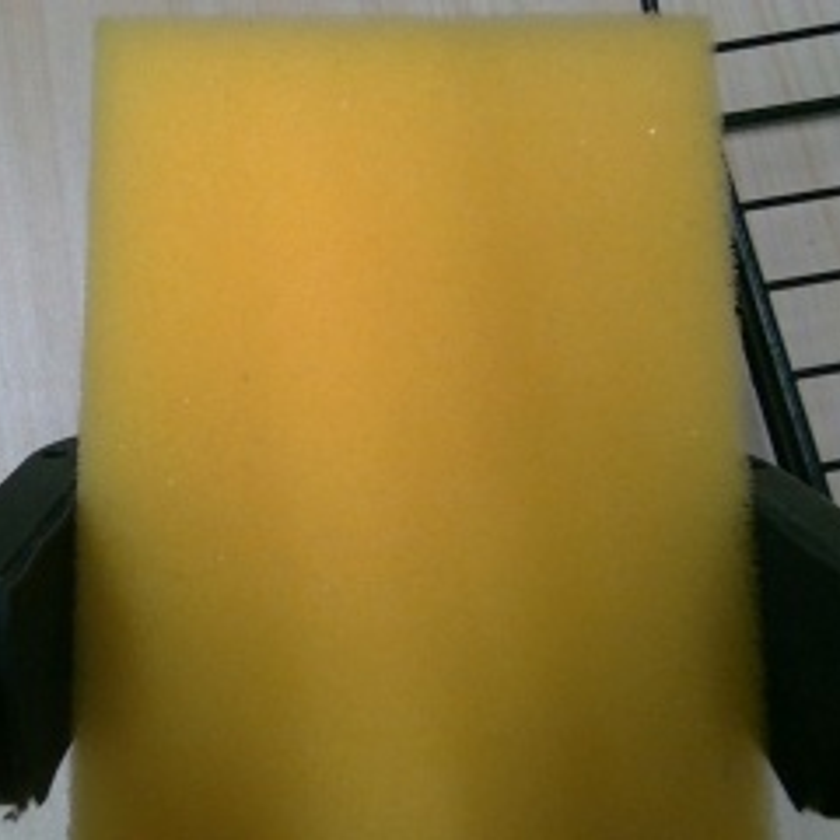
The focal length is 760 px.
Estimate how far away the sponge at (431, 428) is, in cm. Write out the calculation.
Actual span ~ 6.1 cm
Edge pixels: (82, 428), (740, 428)
Span in pixels = 740 - 82 = 658 px
Distance from the camera = focal length * actual span / span in pixels = 760 * 6.1 / 658 = 7.0 cm
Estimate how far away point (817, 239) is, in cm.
18.3
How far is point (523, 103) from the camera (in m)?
0.07
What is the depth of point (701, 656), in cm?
6.7
